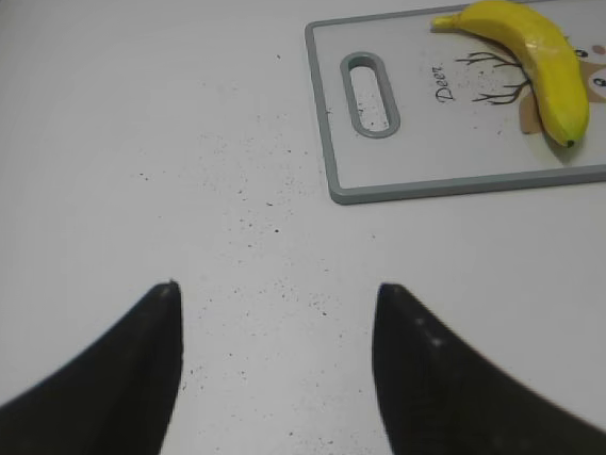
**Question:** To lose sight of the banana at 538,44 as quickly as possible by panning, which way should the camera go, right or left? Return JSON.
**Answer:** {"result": "left"}

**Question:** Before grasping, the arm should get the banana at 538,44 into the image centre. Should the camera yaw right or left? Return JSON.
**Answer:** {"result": "right"}

